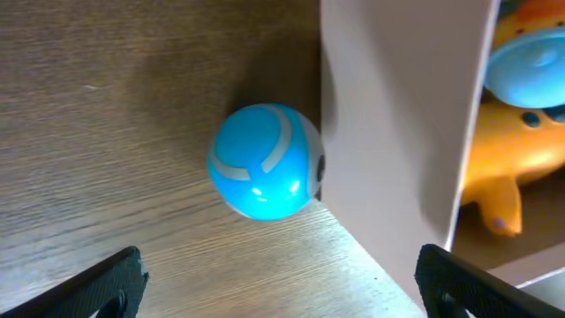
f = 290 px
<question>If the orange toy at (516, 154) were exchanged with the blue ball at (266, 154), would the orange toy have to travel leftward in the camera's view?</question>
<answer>yes</answer>
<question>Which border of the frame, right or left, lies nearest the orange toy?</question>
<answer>right</answer>
